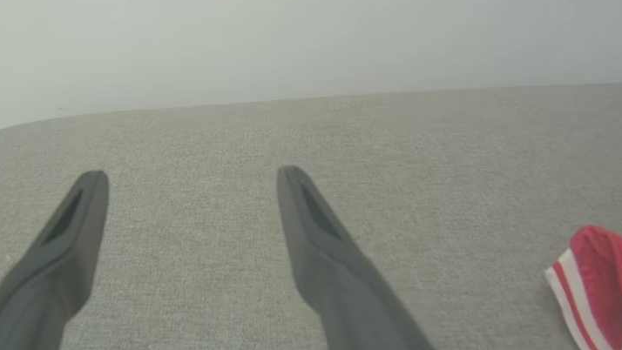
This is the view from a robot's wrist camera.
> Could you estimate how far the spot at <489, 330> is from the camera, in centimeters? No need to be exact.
23
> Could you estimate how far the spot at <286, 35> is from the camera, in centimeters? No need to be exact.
61
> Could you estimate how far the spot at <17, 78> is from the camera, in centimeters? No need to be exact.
61
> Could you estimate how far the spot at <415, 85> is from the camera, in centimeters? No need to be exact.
66
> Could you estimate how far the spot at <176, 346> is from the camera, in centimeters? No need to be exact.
21
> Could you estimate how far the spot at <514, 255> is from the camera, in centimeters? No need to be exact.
27
